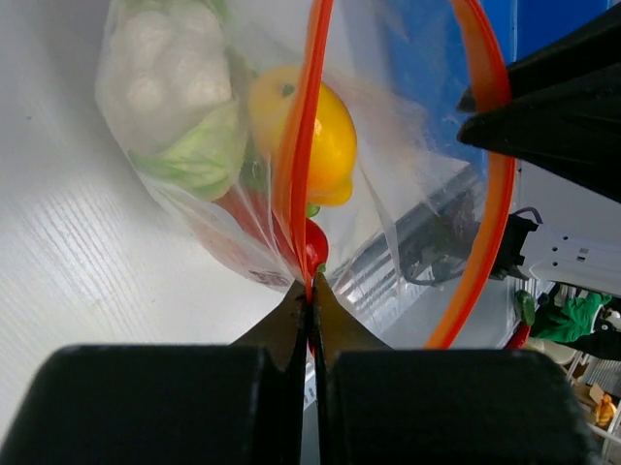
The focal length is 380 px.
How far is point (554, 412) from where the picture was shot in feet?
0.097

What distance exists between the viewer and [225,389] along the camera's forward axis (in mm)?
31

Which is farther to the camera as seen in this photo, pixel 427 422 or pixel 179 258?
pixel 179 258

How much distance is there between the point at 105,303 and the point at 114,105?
15.4cm

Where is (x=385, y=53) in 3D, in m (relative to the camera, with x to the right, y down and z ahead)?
(0.083, -0.200, 0.429)

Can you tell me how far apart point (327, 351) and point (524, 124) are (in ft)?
0.359

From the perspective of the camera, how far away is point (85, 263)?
0.926ft

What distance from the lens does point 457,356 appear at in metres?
0.033

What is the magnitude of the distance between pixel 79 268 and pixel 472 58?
0.948ft

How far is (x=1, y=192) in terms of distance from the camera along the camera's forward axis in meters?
0.240

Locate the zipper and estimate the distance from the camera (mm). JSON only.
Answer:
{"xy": [299, 145], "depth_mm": 136}

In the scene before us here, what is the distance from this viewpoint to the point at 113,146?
27.6cm

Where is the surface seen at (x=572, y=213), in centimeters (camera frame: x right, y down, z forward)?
(51.5, -3.1, 74.0)

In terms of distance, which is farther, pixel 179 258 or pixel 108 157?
pixel 179 258

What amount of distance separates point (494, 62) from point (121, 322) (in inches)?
12.43

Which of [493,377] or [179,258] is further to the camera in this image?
[179,258]

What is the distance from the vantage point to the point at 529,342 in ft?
5.146

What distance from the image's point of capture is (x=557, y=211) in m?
0.760

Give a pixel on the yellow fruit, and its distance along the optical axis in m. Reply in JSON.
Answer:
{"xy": [340, 145], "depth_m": 0.227}
